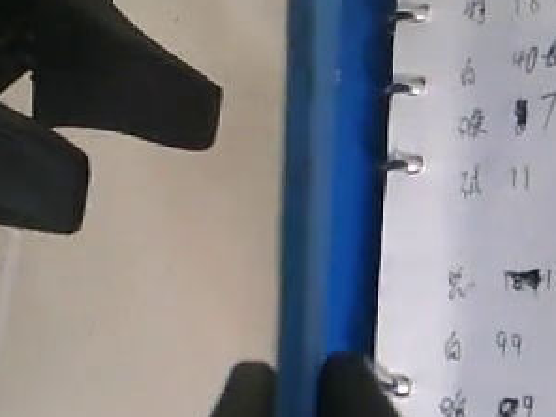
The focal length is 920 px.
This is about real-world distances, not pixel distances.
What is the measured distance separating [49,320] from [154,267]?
0.092m

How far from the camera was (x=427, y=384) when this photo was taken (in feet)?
0.721

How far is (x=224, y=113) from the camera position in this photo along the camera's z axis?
34.4 centimetres

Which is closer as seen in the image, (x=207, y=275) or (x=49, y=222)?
(x=49, y=222)

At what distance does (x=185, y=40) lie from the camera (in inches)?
14.95

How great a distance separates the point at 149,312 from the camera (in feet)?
1.185

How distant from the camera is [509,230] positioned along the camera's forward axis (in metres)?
0.206

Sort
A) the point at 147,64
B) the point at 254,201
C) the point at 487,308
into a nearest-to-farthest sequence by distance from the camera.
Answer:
the point at 487,308, the point at 147,64, the point at 254,201

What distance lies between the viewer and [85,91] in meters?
0.281

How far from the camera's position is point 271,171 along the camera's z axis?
1.029ft

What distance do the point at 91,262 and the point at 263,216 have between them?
0.420ft

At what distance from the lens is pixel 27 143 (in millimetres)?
215

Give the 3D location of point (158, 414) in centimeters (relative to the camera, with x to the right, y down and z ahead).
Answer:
(-4.3, 7.5, 34.2)

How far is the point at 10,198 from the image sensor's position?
0.717 ft

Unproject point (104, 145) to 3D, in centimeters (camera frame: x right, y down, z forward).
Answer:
(-7.9, -2.9, 42.4)

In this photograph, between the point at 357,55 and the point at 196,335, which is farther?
the point at 196,335

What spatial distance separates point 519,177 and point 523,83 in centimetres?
2.1

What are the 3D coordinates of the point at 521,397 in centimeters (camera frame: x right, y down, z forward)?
(5.2, 4.1, 20.1)

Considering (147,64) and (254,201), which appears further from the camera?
(254,201)

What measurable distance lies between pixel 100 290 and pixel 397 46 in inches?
8.25

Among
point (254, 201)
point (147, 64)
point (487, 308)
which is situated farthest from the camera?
point (254, 201)

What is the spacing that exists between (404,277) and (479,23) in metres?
0.063
